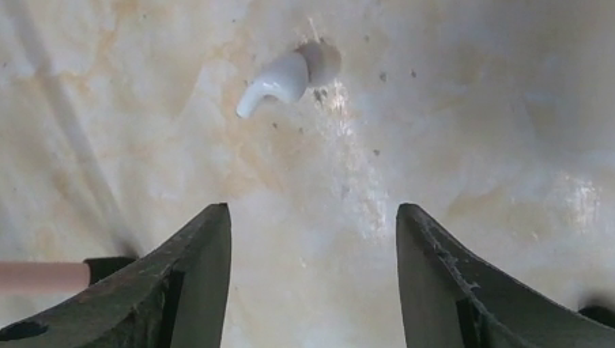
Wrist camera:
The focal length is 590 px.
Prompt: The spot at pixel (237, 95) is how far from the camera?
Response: ~211 mm

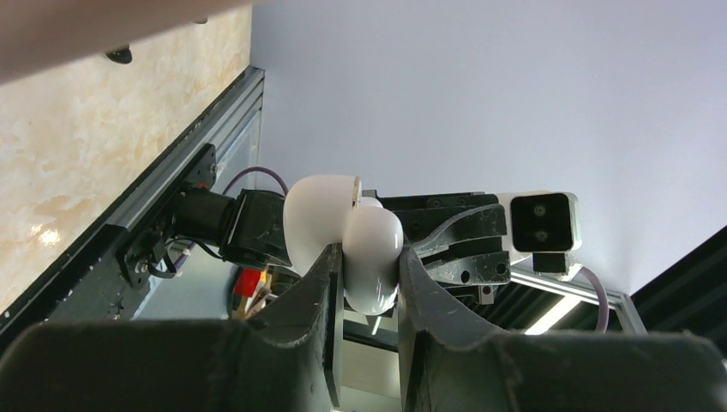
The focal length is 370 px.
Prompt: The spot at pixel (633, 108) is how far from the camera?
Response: ~597 mm

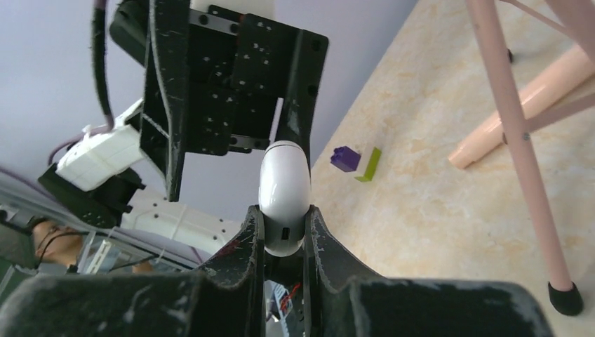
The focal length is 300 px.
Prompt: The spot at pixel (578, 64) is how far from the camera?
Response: ~305 mm

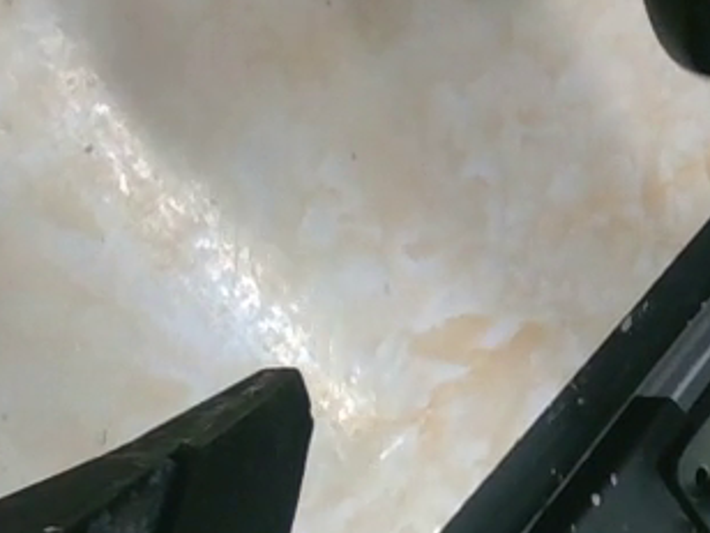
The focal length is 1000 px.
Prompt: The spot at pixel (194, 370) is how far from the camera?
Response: ~272 mm

